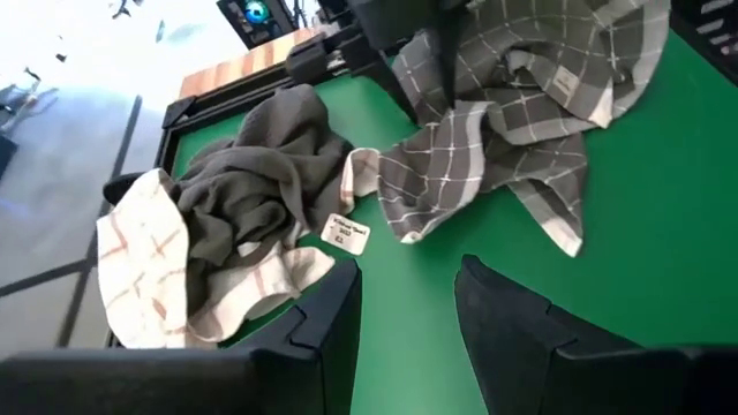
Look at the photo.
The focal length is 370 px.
Question: Range to the surface at [349, 253]?
Answer: 42 centimeters

Question: Verify: the surface at [685, 297] has smaller depth from the camera than the surface at [659, 115]. Write 1 for yes and 0 for no.
Answer: 1

Question: At which pixel can you see a dark grey towel, and how far away, in cm? Write 'N/A' for anything that's not in the picture.
Answer: [255, 183], 40 centimeters

